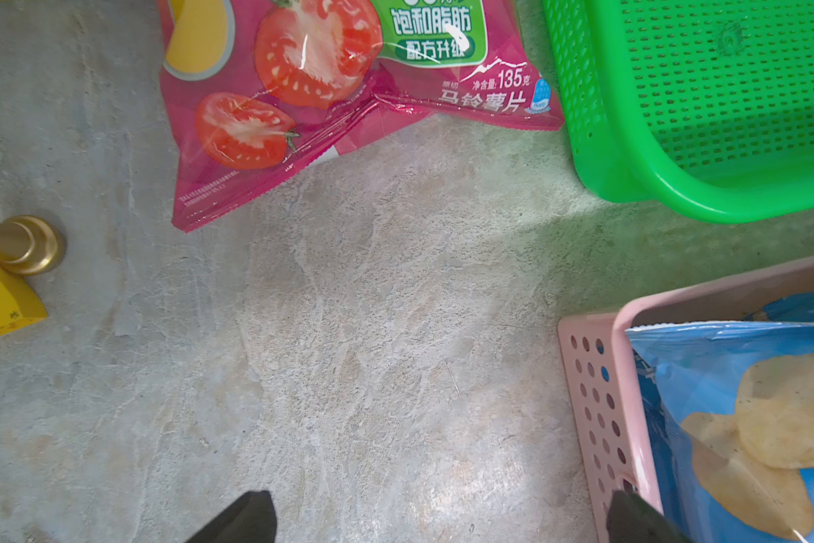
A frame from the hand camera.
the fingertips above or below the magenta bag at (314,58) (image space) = below
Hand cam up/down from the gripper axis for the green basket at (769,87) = up
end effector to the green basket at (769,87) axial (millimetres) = 278
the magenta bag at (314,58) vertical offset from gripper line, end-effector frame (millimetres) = up: 103
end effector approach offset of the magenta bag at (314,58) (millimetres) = 113
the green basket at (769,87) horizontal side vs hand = right
